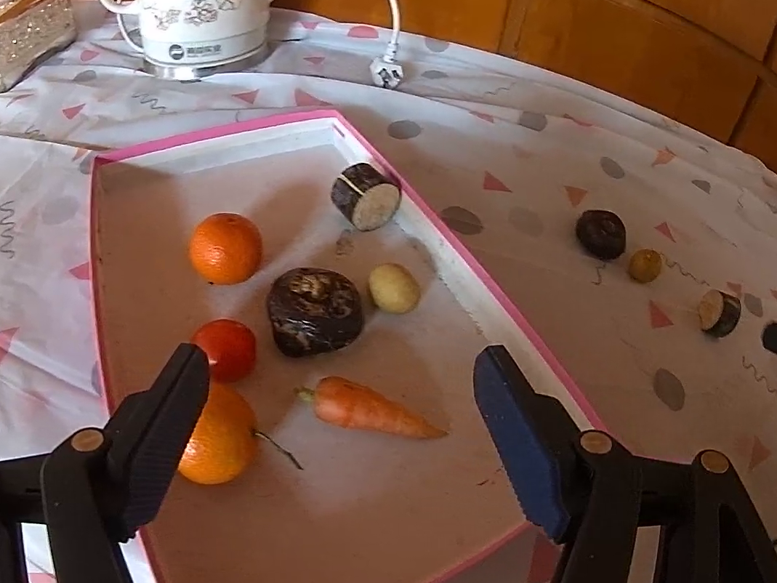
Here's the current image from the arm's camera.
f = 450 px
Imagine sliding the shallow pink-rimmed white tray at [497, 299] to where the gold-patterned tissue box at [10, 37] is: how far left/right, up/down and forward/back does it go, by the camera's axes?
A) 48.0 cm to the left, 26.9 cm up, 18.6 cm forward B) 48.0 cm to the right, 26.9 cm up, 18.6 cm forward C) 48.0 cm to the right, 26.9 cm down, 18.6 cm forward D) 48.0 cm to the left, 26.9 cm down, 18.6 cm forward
A
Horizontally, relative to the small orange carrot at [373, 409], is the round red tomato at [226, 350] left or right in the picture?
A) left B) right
A
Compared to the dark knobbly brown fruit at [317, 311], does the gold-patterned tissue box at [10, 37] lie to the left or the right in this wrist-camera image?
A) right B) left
B
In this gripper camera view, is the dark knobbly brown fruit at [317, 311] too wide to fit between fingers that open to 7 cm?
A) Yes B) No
B
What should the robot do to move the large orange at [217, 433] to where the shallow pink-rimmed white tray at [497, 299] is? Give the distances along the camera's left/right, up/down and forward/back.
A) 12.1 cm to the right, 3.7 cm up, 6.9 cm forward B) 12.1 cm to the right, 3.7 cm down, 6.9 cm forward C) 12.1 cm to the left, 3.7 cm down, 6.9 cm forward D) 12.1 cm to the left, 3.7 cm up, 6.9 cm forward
A
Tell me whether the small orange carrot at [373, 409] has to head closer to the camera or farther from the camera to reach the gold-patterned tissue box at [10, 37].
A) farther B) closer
A
